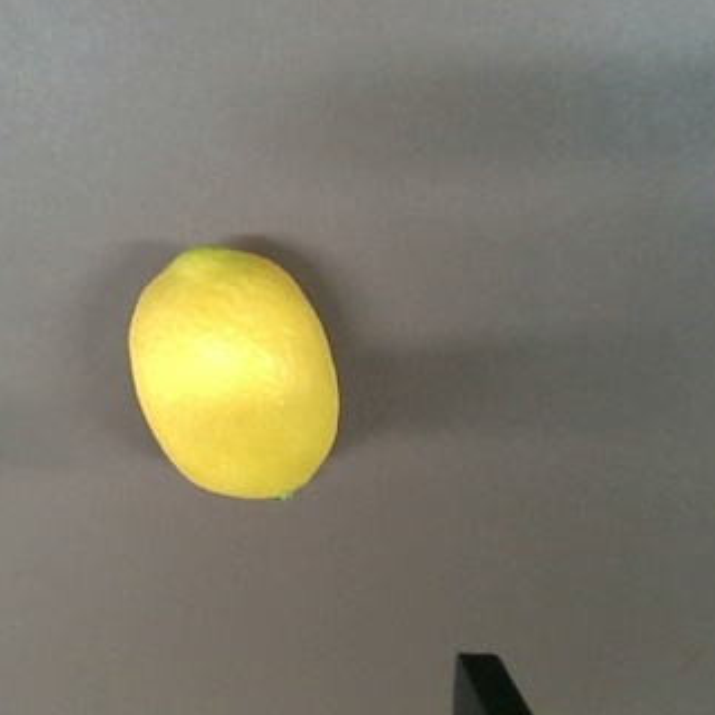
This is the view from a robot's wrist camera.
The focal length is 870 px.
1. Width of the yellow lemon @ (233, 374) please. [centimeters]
6.2
